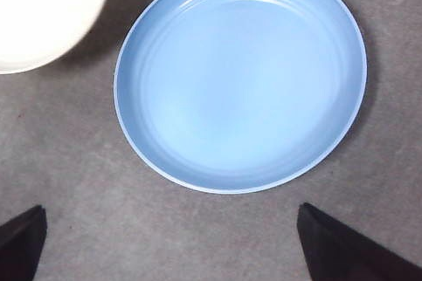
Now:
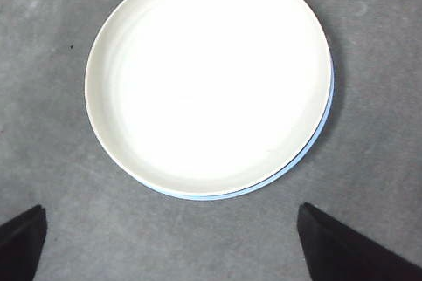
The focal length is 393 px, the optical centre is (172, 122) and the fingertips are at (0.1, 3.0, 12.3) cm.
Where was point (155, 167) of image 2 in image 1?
[173, 159]
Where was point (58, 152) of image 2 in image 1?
[75, 139]
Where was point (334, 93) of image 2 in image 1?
[365, 90]
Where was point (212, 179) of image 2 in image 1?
[234, 172]
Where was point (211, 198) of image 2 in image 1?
[230, 192]
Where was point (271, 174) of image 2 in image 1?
[293, 172]
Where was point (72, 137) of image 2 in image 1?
[89, 124]
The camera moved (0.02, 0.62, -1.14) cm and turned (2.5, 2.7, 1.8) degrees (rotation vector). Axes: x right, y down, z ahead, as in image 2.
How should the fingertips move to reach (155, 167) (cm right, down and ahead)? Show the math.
Match in image 1: (173, 159)
Lens distortion: small, but the parallax is too slight for a reliable depth
Depth by eye ≈ 33.4 cm
Right of the camera = (x − centre x) × depth / focal length = (155 − 172) × 33.4 / 393 = -1.4 cm
Down from the camera = (y − centre y) × depth / focal length = (167 − 122) × 33.4 / 393 = 3.8 cm
Offset = (right, down, depth) − fingertips = (-1.4, 3.8, 33.4) − (0.1, 3.0, 12.3) = (-1.5, 0.8, 21.1) cm
Between the fingers? no
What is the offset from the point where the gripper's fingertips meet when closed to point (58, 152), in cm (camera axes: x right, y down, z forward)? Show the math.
Match in image 1: (75, 139)
Lens distortion: small
Corrected for the turn = (75, 139) rotated by (-2.5, -2.7, -1.8) degrees = (56, 160)
Shift in y = 160 − 152 = 8 px, too small to triangulate
Depth by eye ≈ 37.0 cm
Right of the camera = (x − centre x) × depth / focal length = (58 − 172) × 37.0 / 393 = -10.7 cm
Down from the camera = (y − centre y) × depth / focal length = (152 − 122) × 37.0 / 393 = 2.8 cm
Offset = (right, down, depth) − fingertips = (-10.7, 2.8, 37.0) − (0.1, 3.0, 12.3) = (-10.8, -0.2, 24.7) cm
Between the fingers? no
